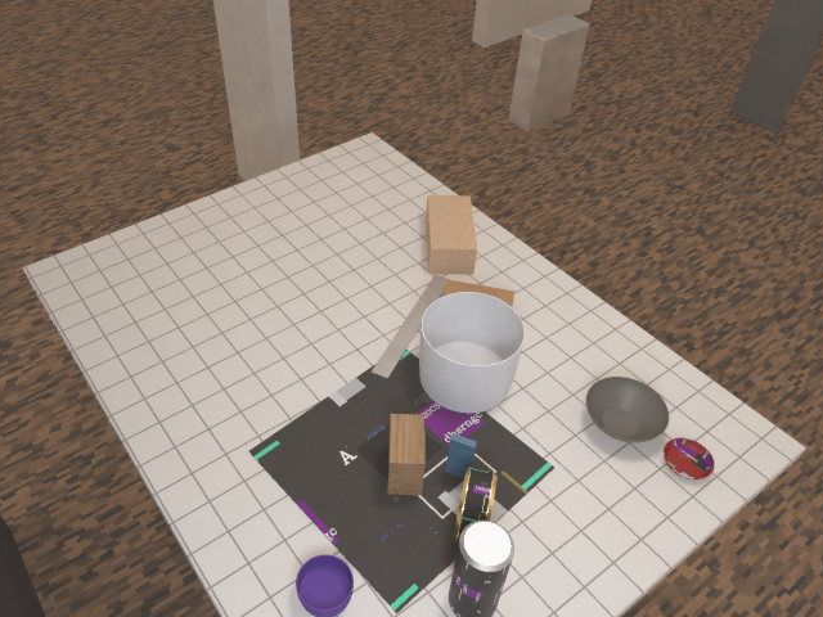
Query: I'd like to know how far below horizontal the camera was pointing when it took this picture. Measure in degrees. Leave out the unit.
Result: 45
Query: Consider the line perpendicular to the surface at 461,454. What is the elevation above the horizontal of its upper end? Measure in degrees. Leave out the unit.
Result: 0
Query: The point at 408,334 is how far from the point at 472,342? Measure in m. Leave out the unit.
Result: 0.09
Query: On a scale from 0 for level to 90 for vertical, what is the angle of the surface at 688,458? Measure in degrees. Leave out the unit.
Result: 0
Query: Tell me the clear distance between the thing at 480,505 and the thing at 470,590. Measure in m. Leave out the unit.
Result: 0.02
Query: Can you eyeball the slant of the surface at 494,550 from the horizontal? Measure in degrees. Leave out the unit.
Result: 0
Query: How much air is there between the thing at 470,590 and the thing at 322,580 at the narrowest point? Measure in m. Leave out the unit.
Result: 0.10
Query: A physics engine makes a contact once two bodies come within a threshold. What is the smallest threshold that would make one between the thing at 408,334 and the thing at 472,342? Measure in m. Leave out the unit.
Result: 0.03
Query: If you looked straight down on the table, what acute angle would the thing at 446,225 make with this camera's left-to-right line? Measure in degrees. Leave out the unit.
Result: 89
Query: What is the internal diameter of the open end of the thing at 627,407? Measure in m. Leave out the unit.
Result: 0.10
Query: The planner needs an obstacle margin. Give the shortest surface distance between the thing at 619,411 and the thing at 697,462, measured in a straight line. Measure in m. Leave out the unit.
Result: 0.02
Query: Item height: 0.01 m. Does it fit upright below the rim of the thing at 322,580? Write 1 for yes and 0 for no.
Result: 1
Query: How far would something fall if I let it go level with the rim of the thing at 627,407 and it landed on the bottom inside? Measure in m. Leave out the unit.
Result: 0.03
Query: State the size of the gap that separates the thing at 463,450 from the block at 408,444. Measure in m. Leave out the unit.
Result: 0.03
